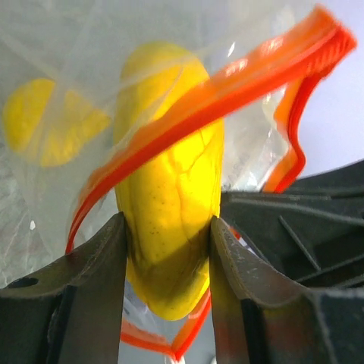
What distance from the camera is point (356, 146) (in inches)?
22.03

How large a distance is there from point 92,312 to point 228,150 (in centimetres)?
10.0

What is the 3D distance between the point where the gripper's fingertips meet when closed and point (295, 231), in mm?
75

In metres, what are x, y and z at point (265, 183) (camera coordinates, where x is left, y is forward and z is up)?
(-0.042, 0.165, -0.001)

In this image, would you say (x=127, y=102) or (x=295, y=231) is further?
(x=295, y=231)

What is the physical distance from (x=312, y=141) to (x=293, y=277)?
45.6cm

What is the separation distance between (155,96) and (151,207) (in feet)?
0.134

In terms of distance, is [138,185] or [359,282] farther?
[359,282]

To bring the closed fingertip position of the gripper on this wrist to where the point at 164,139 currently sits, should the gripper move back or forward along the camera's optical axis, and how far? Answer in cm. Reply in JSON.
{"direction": "back", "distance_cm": 3.2}

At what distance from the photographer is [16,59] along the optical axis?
1.037 ft

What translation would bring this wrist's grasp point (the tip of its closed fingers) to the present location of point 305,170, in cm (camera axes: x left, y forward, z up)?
(-24.1, 47.3, 4.1)

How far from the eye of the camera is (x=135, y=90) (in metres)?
0.120

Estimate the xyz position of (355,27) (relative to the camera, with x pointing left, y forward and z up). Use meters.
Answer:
(-0.271, 0.506, 0.241)

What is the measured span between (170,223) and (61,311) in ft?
0.230

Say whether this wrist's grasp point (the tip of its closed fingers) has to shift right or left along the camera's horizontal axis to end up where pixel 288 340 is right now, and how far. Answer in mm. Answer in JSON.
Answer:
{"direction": "right", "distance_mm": 19}

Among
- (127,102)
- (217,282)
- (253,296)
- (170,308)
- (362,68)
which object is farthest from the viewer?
(362,68)

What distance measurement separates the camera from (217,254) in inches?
3.92

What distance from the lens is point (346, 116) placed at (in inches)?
21.80

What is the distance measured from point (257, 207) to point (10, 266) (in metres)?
0.288

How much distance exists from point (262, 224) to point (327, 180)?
0.045 metres

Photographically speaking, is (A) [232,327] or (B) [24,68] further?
(B) [24,68]

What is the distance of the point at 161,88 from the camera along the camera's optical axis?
0.386 feet

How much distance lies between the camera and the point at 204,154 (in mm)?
126

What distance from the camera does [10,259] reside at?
0.338 meters

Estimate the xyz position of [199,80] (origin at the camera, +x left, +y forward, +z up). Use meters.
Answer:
(-0.007, 0.120, 0.037)

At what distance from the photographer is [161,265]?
133 mm

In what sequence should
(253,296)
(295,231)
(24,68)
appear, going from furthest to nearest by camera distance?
1. (24,68)
2. (295,231)
3. (253,296)
